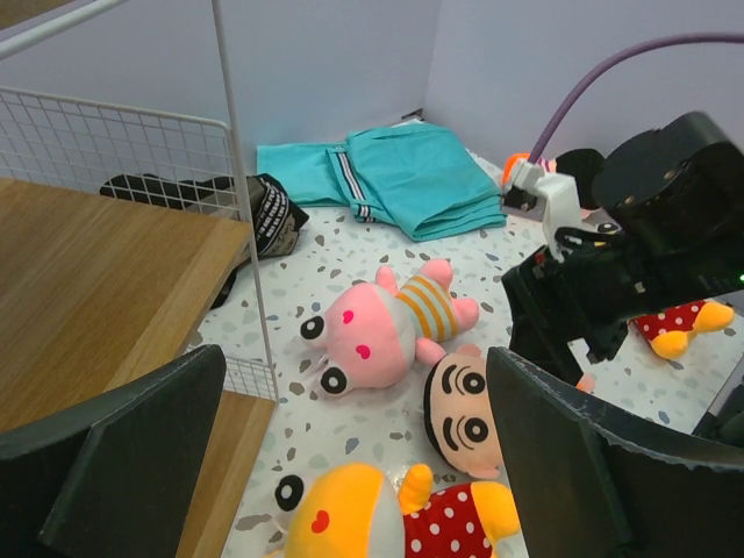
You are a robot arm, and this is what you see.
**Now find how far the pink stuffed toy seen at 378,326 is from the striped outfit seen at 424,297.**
about 0.082 meters

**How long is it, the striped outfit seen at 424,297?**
about 0.083 meters

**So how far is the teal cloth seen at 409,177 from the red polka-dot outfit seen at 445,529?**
about 0.519 meters

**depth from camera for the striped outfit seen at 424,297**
about 0.522 meters

